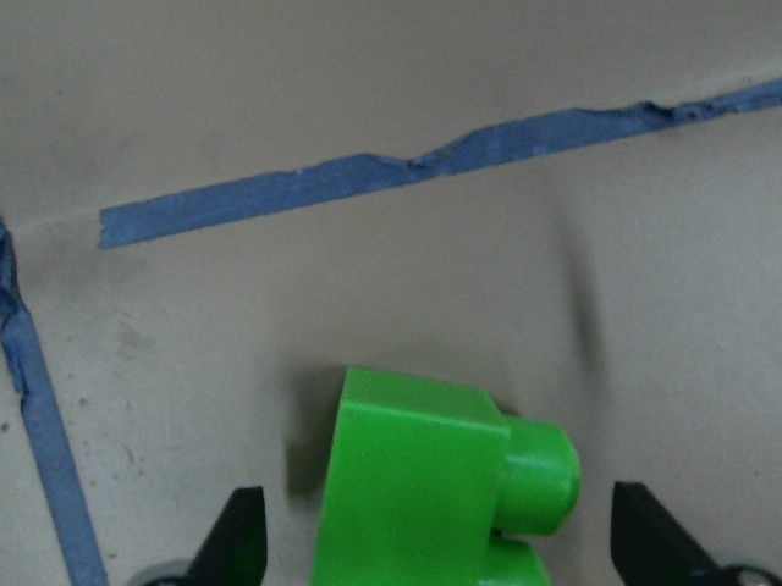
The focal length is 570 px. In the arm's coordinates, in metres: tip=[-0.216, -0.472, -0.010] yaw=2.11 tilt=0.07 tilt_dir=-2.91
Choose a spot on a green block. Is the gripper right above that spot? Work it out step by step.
Green block: at (428, 490)
Going straight down, the gripper lands at: (435, 497)
Gap right in the image ≈ -0.004 m
Gap up in the image ≈ 0.018 m
Image right, in the arm's axes = (cos(yaw), sin(yaw)) = (cos(2.11), sin(2.11)) = (-0.513, 0.858)
Image up, in the arm's axes = (-sin(yaw), cos(yaw)) = (-0.858, -0.513)
Move = gap right × image right + gap up × image up = -0.004 × (-0.513, 0.858) + 0.018 × (-0.858, -0.513) = (-0.013, -0.013) m
Target = tip + move = (-0.216, -0.472) + (-0.013, -0.013) = (-0.229, -0.485) m
Distance to move = √((-0.013)² + (-0.013)²) = 0.018 m
Lined up (within 0.02 m)? 0.018 < 0.02, so yes
